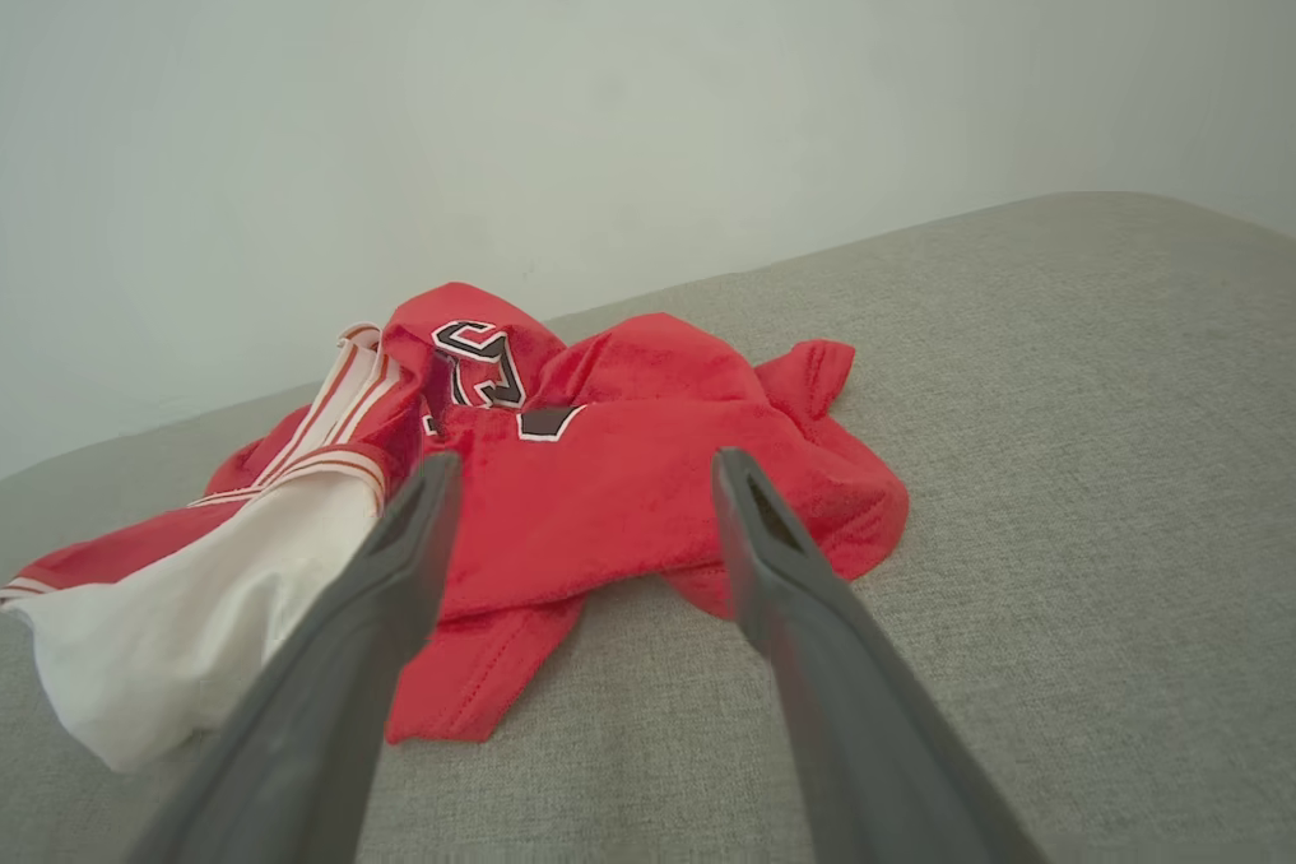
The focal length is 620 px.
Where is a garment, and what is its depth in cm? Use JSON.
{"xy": [588, 426], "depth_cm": 25.1}
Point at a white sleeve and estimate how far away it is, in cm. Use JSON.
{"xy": [157, 642], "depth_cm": 19.9}
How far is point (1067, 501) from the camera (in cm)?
21.1
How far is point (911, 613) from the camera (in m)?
0.195
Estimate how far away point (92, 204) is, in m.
0.611
